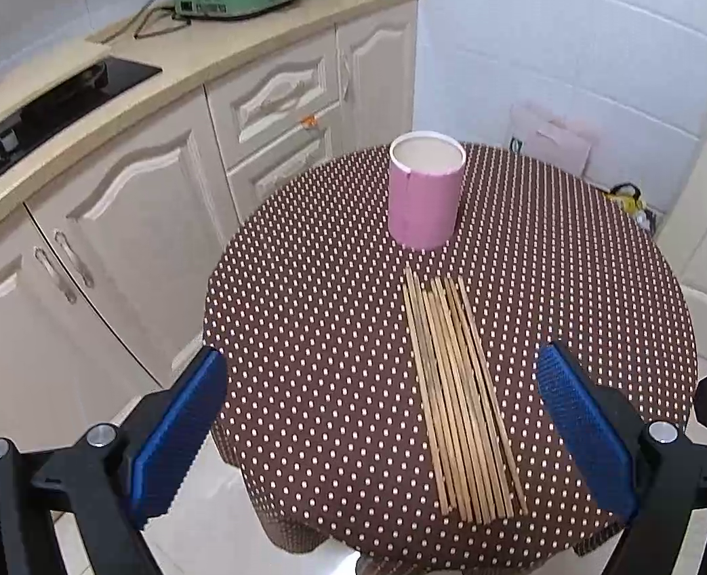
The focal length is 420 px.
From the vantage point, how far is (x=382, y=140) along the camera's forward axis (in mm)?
1326

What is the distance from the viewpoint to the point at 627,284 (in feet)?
1.409

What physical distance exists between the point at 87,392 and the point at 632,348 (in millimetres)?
1006

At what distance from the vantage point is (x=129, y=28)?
2.849ft

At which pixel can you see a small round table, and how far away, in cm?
(312, 358), 40.4 cm

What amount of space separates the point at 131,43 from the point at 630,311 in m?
1.149

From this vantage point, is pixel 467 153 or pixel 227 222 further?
pixel 227 222

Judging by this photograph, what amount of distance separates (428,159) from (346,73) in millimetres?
702

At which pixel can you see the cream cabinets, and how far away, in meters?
(62, 249), 0.601 meters

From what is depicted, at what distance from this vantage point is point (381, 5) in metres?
0.954

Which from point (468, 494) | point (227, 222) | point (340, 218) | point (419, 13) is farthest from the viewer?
point (419, 13)

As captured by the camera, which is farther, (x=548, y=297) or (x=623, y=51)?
(x=623, y=51)

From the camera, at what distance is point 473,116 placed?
1259 mm

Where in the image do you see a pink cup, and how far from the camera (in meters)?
[424,199], 0.412 meters

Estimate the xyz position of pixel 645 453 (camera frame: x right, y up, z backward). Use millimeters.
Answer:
(60, -38, -68)

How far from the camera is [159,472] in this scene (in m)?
0.077

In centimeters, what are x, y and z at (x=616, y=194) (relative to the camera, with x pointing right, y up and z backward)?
(81.8, 27.1, -109.4)

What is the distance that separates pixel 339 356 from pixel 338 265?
0.116 m

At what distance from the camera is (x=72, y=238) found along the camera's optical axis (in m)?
0.611

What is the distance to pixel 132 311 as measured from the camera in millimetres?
814
